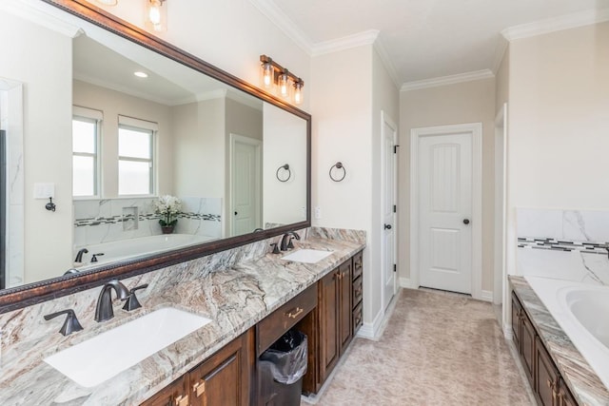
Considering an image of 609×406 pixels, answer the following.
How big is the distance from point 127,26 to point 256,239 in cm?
141

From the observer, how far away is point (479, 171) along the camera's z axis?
11.5 ft

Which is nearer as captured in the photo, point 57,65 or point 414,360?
point 57,65

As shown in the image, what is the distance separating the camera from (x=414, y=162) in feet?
12.6

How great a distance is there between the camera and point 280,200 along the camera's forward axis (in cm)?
248

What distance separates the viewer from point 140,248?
1383mm

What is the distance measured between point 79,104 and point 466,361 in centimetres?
293

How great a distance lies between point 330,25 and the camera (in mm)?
2477

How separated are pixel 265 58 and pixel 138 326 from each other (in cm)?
184

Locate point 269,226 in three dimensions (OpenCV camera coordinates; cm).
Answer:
(-28, 19, 234)

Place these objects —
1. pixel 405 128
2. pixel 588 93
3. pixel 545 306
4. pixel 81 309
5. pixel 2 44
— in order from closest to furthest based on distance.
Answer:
pixel 2 44
pixel 81 309
pixel 545 306
pixel 588 93
pixel 405 128

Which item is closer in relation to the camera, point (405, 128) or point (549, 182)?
point (549, 182)

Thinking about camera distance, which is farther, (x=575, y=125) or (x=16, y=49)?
(x=575, y=125)

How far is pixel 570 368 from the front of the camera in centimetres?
128

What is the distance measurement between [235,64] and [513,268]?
2.79 metres

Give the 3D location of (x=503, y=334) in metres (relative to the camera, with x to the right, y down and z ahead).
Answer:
(1.83, 1.20, 2.71)

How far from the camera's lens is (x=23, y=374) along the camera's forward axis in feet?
2.68

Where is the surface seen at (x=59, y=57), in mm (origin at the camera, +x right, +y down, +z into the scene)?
(-899, -534, 1085)

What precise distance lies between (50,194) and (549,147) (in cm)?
326

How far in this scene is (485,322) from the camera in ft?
9.73

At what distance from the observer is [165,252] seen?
1.47 meters

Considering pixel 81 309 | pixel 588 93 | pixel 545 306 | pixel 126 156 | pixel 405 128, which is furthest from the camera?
pixel 405 128

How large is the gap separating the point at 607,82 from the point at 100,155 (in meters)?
3.44
